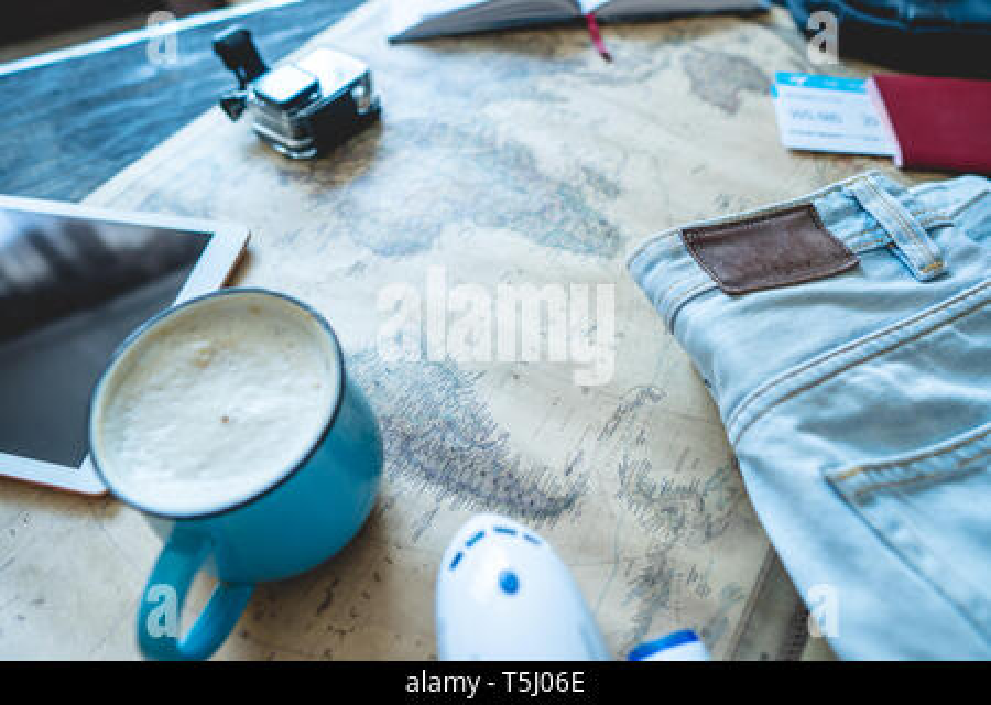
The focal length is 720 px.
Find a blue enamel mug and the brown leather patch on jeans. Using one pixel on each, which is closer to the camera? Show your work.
Blue enamel mug: pixel (256, 514), depth ≈ 21.0 cm
Brown leather patch on jeans: pixel (769, 250), depth ≈ 28.7 cm
Depths: 21.0 < 28.7
Closer to the camera: blue enamel mug
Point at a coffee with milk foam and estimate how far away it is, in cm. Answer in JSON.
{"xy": [216, 404], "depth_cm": 23.1}
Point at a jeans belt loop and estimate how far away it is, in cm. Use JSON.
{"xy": [901, 230], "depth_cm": 28.5}
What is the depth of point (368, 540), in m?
0.266
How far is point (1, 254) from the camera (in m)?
0.339
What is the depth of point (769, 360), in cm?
25.6
